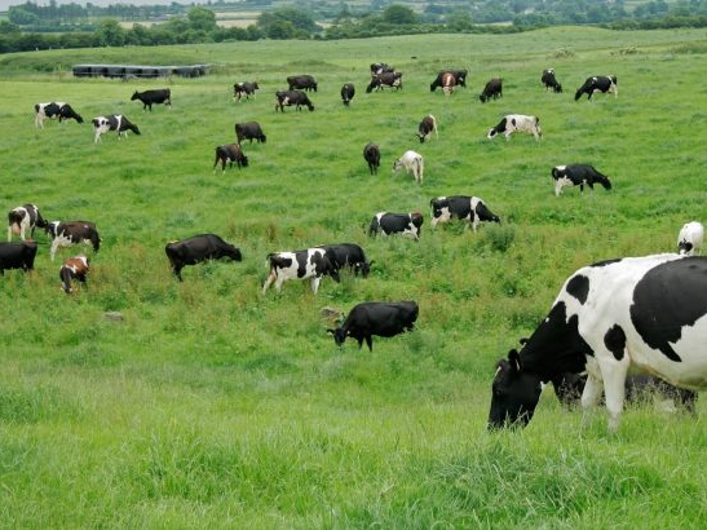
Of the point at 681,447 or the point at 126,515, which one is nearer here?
the point at 126,515

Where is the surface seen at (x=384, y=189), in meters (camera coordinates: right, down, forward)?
(1.04, -2.53, 30.21)

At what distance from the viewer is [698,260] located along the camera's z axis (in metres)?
9.22

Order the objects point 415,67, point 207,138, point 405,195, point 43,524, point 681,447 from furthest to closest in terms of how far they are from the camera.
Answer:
point 415,67 > point 207,138 > point 405,195 > point 681,447 > point 43,524

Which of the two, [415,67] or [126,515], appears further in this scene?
[415,67]

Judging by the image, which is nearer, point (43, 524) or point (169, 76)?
point (43, 524)

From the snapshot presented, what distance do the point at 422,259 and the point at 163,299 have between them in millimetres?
6555

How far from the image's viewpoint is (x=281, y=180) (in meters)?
32.1

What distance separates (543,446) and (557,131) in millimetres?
29154

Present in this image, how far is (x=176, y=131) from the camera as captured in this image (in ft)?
130

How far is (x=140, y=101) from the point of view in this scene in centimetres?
4890

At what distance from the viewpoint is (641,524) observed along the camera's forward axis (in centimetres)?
604

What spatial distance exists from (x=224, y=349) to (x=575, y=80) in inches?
1205

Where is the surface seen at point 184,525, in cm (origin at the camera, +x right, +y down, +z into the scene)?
(-120, 186, 652)

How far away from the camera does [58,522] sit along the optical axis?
6.67 metres

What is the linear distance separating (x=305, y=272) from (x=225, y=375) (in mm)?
5777

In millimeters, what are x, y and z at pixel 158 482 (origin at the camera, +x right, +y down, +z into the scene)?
(-1586, 1774, 7464)

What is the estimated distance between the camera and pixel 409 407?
43.8 feet

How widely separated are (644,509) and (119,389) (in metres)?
8.85

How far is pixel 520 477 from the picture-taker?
6.80 metres

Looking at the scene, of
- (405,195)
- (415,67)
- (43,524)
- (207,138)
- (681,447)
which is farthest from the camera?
(415,67)

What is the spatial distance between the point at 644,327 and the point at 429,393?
6194mm

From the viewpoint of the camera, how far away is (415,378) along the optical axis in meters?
16.1
